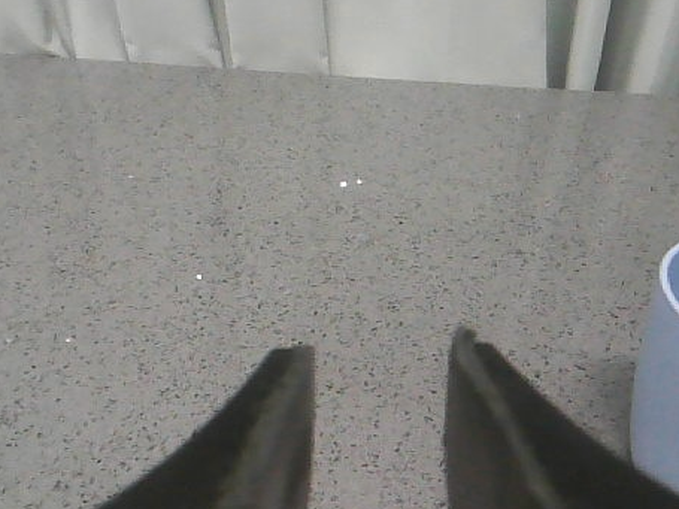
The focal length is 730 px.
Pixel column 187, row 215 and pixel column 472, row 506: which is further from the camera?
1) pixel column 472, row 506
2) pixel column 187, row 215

2) pixel column 187, row 215

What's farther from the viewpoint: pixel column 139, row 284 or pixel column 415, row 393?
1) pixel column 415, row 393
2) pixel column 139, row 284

2) pixel column 139, row 284

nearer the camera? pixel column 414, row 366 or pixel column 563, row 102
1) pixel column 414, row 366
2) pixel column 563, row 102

1) pixel column 414, row 366

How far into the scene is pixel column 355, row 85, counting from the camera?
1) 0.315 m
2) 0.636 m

2) 0.636 m

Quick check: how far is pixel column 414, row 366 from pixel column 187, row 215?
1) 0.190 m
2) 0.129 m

1) 0.190 m

